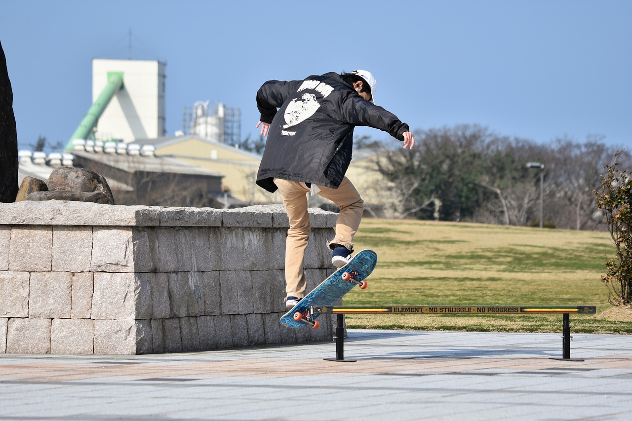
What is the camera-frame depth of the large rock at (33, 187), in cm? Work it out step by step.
Opposite edges: (15, 201), (47, 187)
True size parallel to the image plane ≈ 39.7 cm
Size in pixels = sqrt((47 - 15)^2 + (201 - 187)^2) = 35 px
Focal length ≈ 1700 px
Depth = focal length * true size / size in pixels = 1700 * 39.7 / 35 = 1928.3 cm
